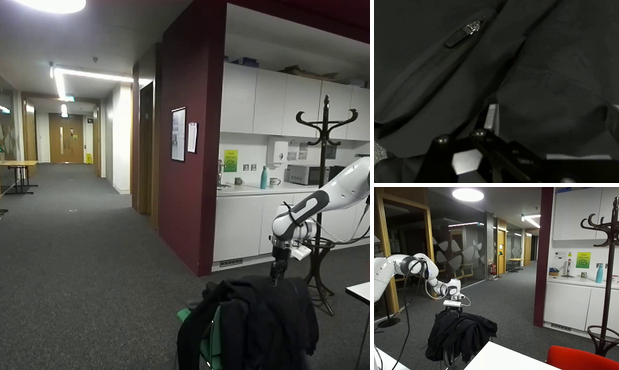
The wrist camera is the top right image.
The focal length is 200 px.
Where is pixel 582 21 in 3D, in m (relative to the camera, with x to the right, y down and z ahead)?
(0.073, -0.060, 0.162)

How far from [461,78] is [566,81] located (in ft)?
0.28

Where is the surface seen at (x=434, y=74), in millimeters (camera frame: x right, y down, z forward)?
(-53, -15, 178)

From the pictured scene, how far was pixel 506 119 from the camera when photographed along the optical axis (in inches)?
5.97

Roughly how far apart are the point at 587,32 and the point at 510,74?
7.6 centimetres

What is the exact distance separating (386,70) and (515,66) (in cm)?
11.0

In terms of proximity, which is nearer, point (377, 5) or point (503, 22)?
point (503, 22)

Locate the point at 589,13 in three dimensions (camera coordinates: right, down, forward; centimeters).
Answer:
(8.2, -6.9, 16.6)

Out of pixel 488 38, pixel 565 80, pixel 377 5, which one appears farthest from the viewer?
pixel 377 5

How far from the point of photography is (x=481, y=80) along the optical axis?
0.17 metres

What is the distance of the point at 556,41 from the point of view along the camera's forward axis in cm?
15.3

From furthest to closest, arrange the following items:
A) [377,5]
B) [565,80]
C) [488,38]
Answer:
1. [377,5]
2. [488,38]
3. [565,80]

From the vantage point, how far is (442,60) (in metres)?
0.18

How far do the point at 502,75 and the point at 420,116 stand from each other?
0.08 metres

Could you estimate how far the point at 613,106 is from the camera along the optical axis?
140 mm

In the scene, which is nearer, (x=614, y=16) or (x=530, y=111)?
(x=530, y=111)

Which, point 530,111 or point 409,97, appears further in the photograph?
point 409,97

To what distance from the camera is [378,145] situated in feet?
3.63

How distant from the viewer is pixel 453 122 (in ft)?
0.58

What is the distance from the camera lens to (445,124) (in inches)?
7.06

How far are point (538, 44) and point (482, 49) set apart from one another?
0.05 meters

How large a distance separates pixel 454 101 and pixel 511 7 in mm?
97

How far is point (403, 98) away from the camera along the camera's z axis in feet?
0.60
